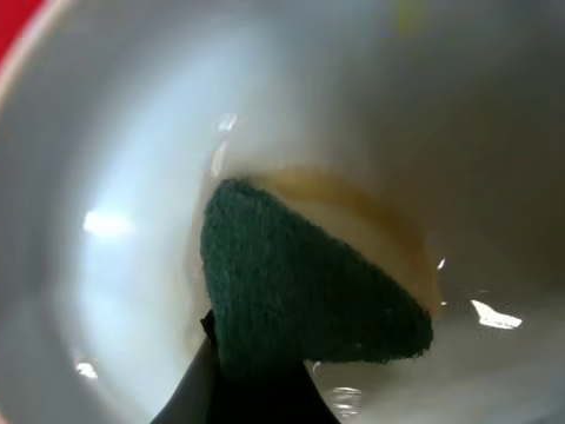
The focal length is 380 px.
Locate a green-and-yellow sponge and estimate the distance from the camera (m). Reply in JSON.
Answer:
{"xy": [307, 283], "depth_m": 0.085}

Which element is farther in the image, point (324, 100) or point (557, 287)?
point (557, 287)

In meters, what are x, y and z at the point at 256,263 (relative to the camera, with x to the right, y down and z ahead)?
(-0.006, 0.011, 0.081)

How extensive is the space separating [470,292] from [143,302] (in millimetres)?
87

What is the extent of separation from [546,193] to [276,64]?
0.07 metres

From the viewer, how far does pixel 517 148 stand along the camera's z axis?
0.298 feet

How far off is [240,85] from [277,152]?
16 mm

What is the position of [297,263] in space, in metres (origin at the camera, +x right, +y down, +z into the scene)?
(0.003, 0.011, 0.084)

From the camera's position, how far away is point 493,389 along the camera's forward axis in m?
0.12

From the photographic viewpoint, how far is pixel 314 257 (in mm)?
87

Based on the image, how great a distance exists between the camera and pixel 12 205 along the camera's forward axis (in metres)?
0.08

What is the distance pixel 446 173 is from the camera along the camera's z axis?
9.3 centimetres

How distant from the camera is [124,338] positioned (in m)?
0.10

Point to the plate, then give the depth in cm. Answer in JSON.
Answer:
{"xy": [97, 177], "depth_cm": 8.1}

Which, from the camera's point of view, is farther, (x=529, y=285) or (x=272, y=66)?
(x=529, y=285)

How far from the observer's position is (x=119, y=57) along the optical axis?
0.239 feet

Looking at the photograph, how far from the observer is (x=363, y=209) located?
0.09 metres
